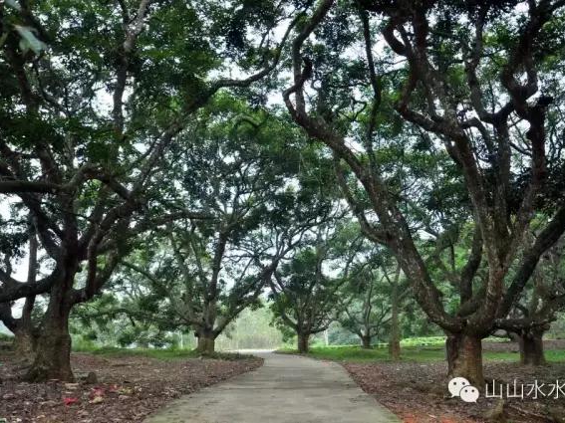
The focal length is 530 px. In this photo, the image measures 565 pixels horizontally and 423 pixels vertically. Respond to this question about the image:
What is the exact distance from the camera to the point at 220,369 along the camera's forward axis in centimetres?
1772

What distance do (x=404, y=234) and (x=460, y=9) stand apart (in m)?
4.41

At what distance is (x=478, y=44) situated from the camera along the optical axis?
984cm

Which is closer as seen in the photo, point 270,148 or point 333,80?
point 333,80

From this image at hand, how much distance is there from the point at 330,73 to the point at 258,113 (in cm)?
777

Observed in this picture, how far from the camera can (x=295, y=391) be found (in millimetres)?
11261

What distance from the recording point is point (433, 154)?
15672 mm

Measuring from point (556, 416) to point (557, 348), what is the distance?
2719 cm

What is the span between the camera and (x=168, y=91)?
42.0ft

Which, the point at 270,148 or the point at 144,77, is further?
the point at 270,148

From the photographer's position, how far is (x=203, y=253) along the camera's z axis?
2566 cm

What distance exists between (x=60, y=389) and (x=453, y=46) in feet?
36.8

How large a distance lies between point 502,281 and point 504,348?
26.9 metres

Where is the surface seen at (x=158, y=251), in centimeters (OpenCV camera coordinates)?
(-764, 246, 3272)

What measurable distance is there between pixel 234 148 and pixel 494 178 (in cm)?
1325

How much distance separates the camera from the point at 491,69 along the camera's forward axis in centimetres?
1497

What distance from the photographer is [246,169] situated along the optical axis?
23436 millimetres

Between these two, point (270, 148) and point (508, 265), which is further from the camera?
point (270, 148)

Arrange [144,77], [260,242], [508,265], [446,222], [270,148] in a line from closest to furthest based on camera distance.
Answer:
1. [508,265]
2. [144,77]
3. [446,222]
4. [270,148]
5. [260,242]

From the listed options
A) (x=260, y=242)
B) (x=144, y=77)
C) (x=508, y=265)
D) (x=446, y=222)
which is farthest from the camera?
(x=260, y=242)

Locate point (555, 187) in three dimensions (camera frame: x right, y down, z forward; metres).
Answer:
(5.14, -0.45, 10.17)

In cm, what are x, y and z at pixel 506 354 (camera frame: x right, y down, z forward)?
(1186, 760, 2851)

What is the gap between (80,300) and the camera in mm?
12461
